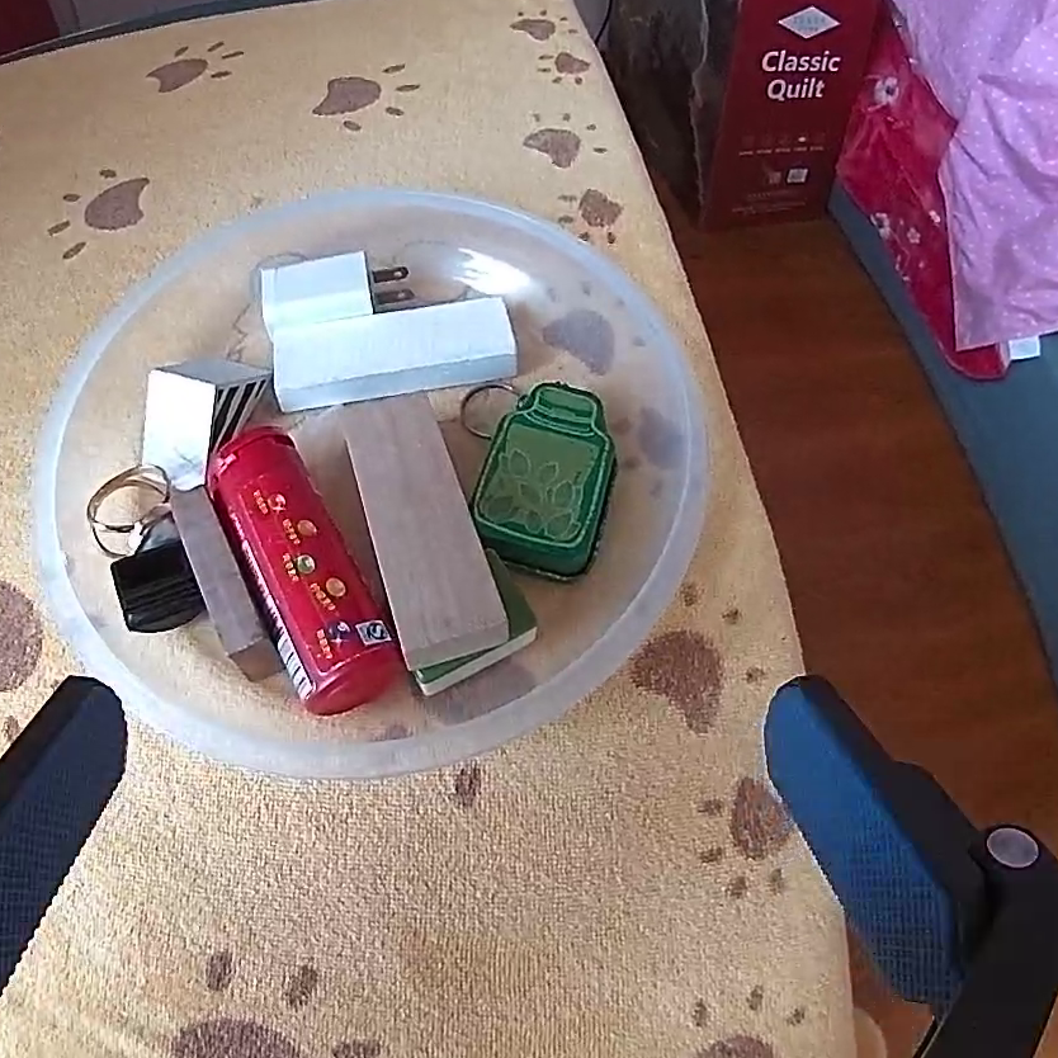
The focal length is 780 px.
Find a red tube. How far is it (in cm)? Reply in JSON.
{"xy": [301, 566], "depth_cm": 22.3}
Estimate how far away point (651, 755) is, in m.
0.22
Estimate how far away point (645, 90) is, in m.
1.41
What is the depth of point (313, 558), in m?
0.22
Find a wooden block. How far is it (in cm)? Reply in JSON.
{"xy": [421, 528], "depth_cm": 22.7}
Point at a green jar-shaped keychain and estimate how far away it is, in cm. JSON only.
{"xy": [548, 483], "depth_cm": 24.8}
